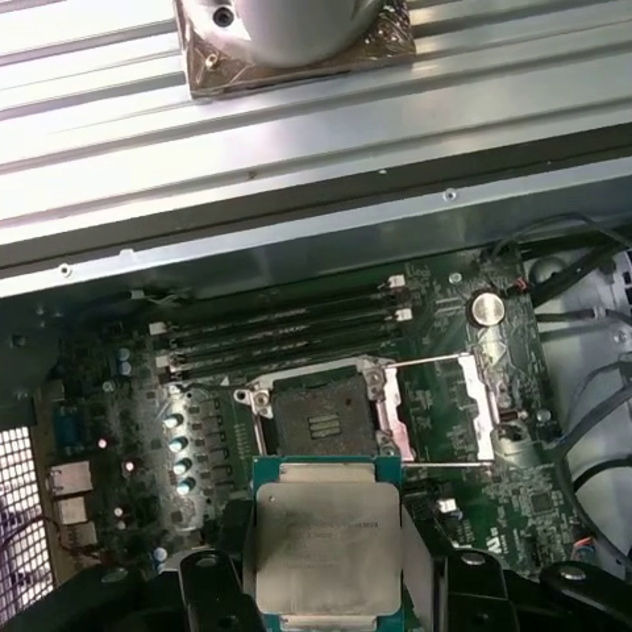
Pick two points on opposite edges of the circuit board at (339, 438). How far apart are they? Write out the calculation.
Real size ~ 28.1 cm
Endpoints: (93, 480), (549, 404)
Size in pixels = sqrt((549 - 93)**2 + (480 - 404)**2) = 462 px
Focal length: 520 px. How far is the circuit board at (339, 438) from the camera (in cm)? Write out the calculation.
Depth = focal length * real size / size in pixels = 520 * 28.1 / 462 = 31.6 cm
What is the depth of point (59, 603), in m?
0.096
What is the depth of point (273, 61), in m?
0.349
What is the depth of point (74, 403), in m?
0.327
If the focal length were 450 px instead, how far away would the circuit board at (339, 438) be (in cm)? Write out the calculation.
Depth = focal length * real size / size in pixels = 450 * 28.1 / 462 = 27.4 cm
